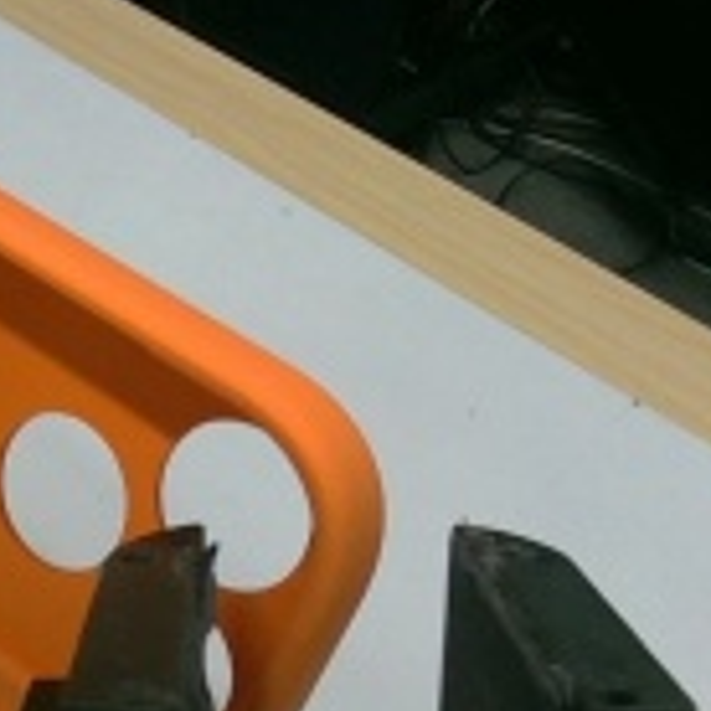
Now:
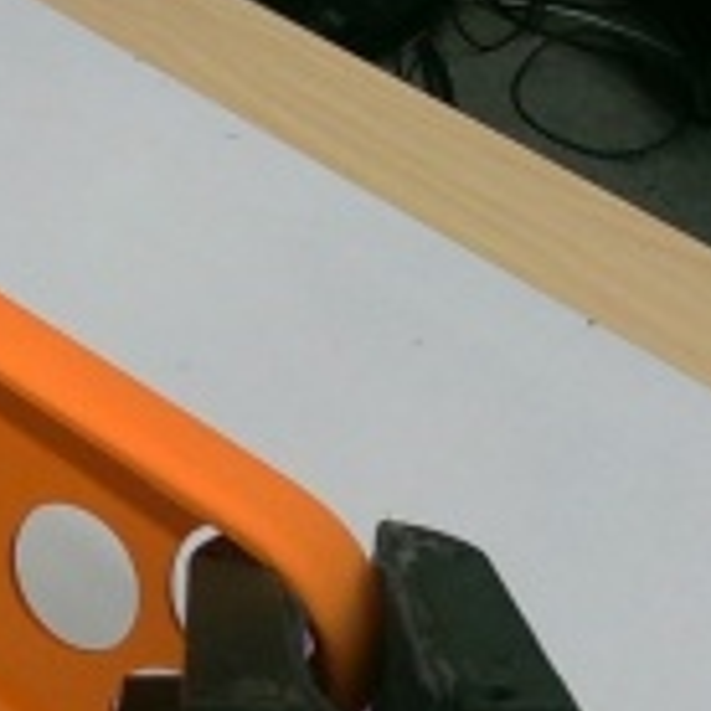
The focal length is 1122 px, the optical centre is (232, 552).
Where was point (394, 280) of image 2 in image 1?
[450, 354]
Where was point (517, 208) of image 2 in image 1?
[556, 298]
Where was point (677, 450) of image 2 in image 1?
out of view
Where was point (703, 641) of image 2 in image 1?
out of view
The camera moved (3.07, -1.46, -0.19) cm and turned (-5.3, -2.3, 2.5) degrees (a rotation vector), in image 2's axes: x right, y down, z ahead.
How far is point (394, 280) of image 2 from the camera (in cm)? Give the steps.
Same point in image 1: (450, 354)
Lens distortion: small
Without the rotation = (450, 354) rotated by (5.3, 2.3, -2.5) degrees = (491, 232)
Disparity in x = 491 − 394 = 97 px
Pixels from centre = 491 − 232 = 259 px
Depth = (focal length × move right − pixels from centre × move ahead) ÷ disparity = (1122 × 3.07 − 259 × (-0.19)) ÷ 97 = (3444.54 − (-49.21)) ÷ 97 = 3493.75 ÷ 97 = 36.0 cm
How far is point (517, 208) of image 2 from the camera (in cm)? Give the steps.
Same point in image 1: (556, 298)
Lens distortion: small
Without the rotation = (556, 298) rotated by (5.3, 2.3, -2.5) degrees = (601, 167)
Disparity in x = 601 − 517 = 84 px
Pixels from centre = 601 − 232 = 369 px
Depth = (focal length × move right − pixels from centre × move ahead) ÷ disparity = (1122 × 3.07 − 369 × (-0.19)) ÷ 84 = (3444.54 − (-70.11)) ÷ 84 = 3514.65 ÷ 84 = 41.8 cm
